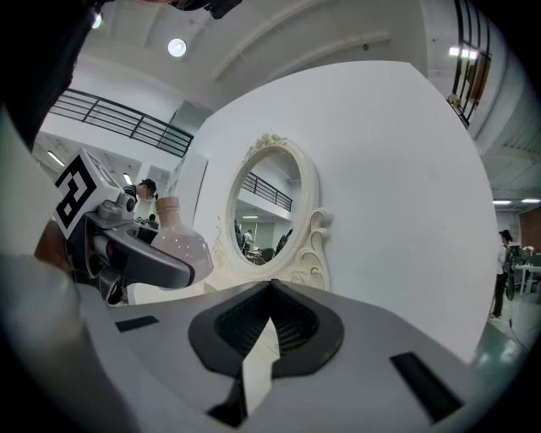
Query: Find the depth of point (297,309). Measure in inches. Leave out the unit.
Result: 2.6
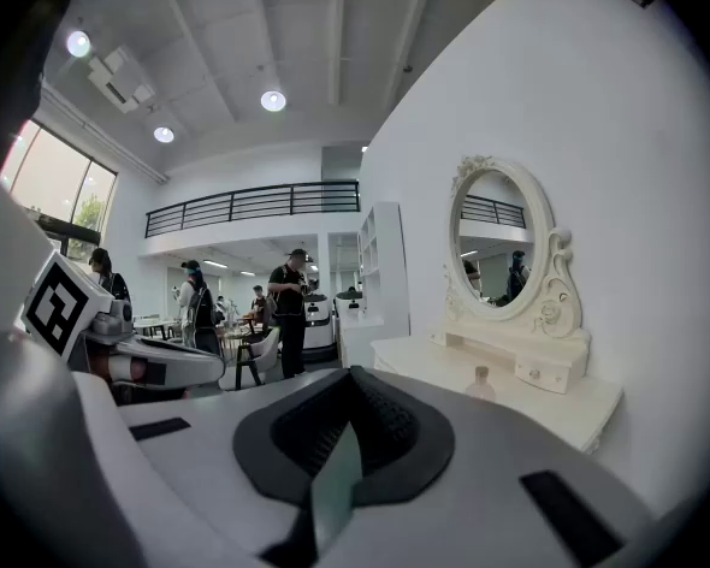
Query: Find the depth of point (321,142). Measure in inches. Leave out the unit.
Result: 143.0
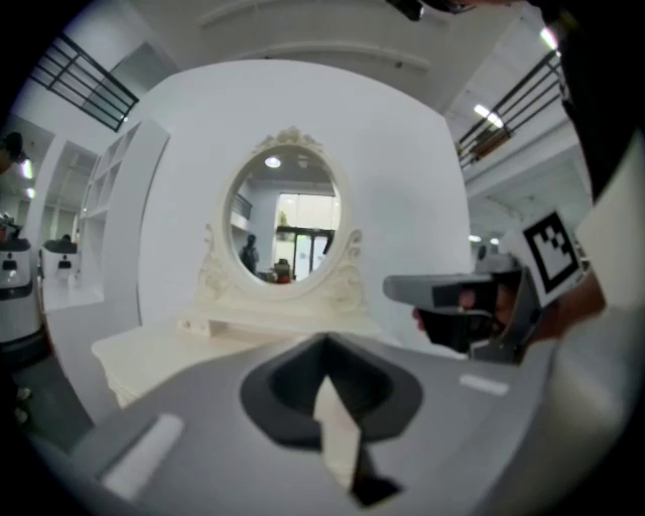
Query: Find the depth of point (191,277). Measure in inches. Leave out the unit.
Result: 22.1
